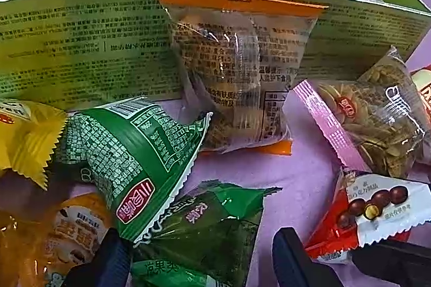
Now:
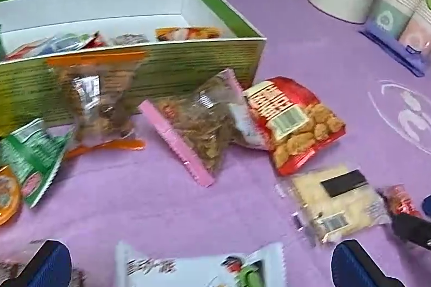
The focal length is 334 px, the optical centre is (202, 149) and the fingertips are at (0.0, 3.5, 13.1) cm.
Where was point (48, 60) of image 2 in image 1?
out of view
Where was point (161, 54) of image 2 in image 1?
[333, 13]
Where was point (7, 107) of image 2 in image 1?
[67, 67]
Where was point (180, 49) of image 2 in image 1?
[356, 11]
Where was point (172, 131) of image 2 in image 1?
[342, 134]
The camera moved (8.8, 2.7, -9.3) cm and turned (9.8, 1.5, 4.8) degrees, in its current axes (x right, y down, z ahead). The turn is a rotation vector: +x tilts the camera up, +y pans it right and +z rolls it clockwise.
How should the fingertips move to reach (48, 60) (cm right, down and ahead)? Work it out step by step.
In image 1: out of view, so can't triangulate
Depth by eye ≈ 21.2 cm
Right of the camera ≈ -10.8 cm
Down from the camera ≈ -6.3 cm
Offset = (right, down, depth) − fingertips = (-10.8, -6.3, 21.2) − (0.0, 3.5, 13.1) = (-10.8, -9.8, 8.1) cm
Would the fingertips close on that exact spot? no
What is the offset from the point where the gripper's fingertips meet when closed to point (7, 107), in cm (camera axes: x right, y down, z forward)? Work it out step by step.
In image 1: (67, 67)
Lens distortion: too large to triangulate
Depth by eye ≈ 22.7 cm
Right of the camera ≈ -15.2 cm
Down from the camera ≈ -3.3 cm
Offset = (right, down, depth) − fingertips = (-15.2, -3.3, 22.7) − (0.0, 3.5, 13.1) = (-15.2, -6.8, 9.6) cm
Would the fingertips close on that exact spot? no
